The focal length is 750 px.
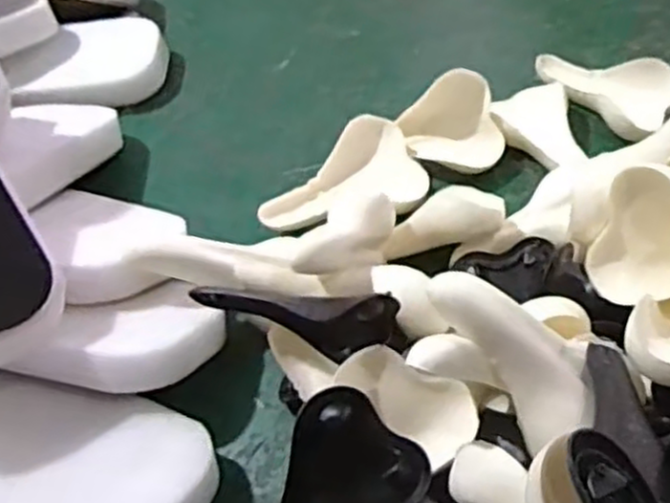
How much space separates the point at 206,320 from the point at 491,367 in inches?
16.69

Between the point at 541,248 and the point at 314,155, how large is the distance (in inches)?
19.44

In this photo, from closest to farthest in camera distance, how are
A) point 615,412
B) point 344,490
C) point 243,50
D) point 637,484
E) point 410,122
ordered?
point 637,484 → point 615,412 → point 344,490 → point 410,122 → point 243,50

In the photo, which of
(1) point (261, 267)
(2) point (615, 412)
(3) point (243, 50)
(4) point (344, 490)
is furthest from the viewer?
(3) point (243, 50)

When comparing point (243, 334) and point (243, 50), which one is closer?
point (243, 334)

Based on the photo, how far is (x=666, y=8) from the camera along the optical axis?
141.3 centimetres

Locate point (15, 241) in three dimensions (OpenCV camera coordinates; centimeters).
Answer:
(-34.3, -0.8, 94.7)

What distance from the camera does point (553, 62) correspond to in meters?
1.262

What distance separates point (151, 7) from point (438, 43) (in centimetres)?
59.4

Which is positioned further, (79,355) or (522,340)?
(79,355)

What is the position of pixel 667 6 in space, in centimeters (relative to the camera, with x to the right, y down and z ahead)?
(66.6, -49.6, 141.7)

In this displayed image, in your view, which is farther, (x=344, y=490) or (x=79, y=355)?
(x=79, y=355)

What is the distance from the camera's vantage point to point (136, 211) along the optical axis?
113.6cm

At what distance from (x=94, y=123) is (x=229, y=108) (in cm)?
21.1

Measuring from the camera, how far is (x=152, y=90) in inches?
56.47

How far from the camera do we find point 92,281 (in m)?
0.976

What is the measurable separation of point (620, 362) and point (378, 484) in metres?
0.270

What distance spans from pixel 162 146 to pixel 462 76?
0.524m

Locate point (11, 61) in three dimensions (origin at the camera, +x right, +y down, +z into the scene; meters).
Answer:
(-0.501, -0.303, 1.388)

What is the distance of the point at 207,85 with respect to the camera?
143.5 centimetres

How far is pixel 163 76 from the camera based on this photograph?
4.804 ft

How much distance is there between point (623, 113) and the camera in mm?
1161

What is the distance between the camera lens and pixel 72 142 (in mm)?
1252
